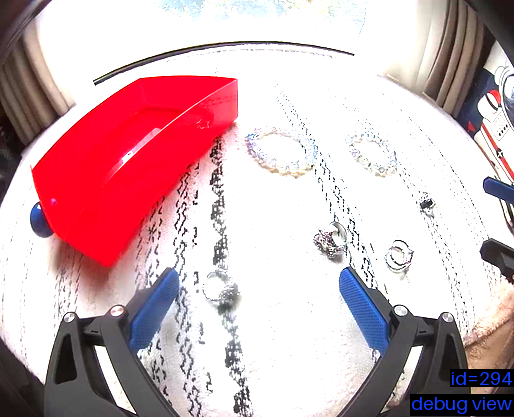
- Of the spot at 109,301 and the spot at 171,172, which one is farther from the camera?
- The spot at 171,172
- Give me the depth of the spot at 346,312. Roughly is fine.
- 11 cm
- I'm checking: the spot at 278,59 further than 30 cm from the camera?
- Yes
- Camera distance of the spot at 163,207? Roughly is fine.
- 15 cm
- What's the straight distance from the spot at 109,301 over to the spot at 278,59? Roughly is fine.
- 56 cm
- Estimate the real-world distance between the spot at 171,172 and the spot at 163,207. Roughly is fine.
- 3 cm
